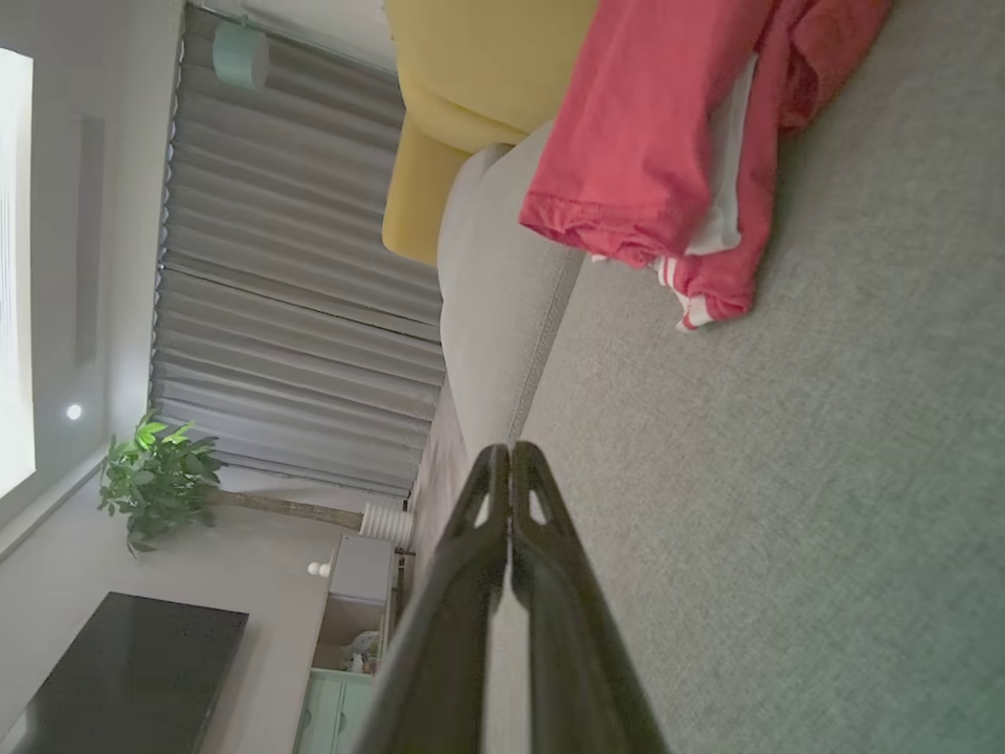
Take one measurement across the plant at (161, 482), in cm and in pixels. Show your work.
Real size ~ 65.8 cm
Edges: (137, 428), (180, 525)
Apparent size = sqrt((180 - 137)**2 + (525 - 428)**2) = 106 px
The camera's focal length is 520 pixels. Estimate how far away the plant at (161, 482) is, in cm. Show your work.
Depth = focal length * real size / apparent size = 520 * 65.8 / 106 = 322.8 cm
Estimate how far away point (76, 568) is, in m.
2.760
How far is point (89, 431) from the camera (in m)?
3.447
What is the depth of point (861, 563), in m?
0.128
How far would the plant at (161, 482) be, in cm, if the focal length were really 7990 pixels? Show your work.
Depth = focal length * real size / apparent size = 7990 * 65.8 / 106 = 4959.8 cm
